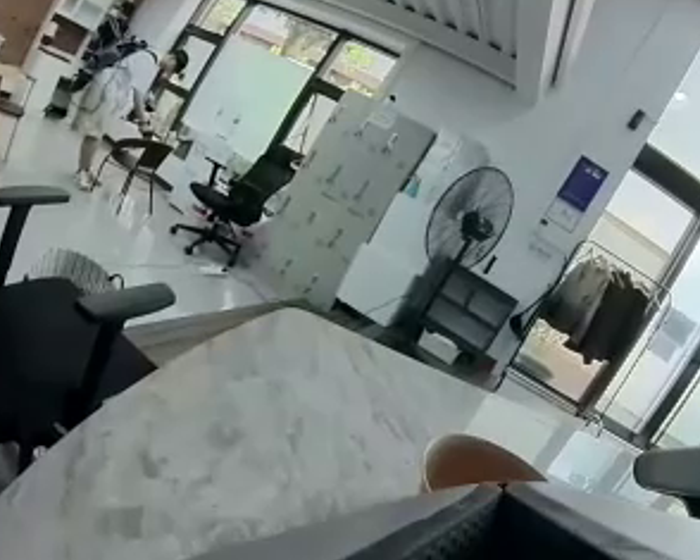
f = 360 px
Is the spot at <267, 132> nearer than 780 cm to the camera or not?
yes
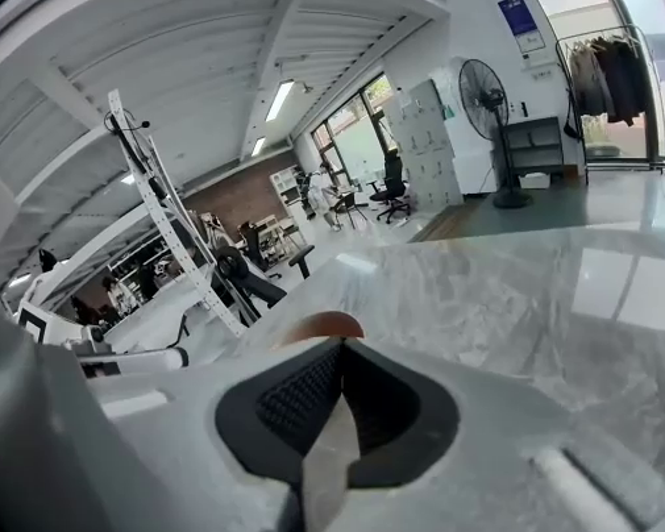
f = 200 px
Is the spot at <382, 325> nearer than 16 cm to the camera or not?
no
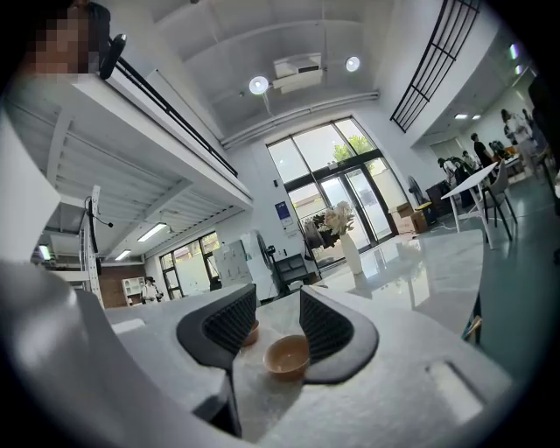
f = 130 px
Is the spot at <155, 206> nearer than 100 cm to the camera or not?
no
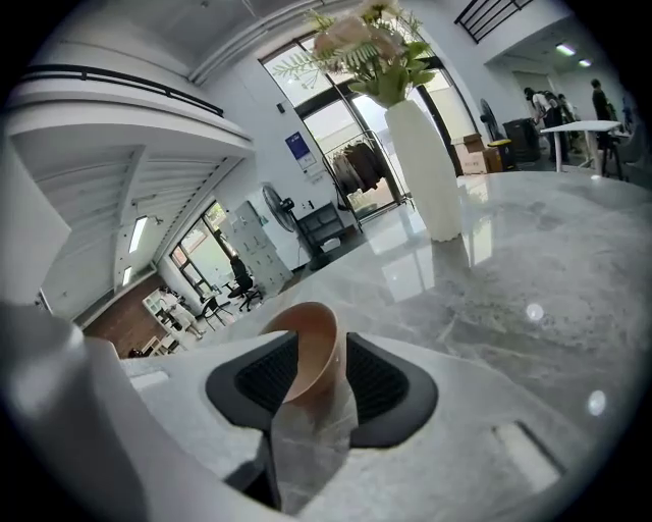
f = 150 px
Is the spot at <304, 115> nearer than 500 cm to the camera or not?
yes
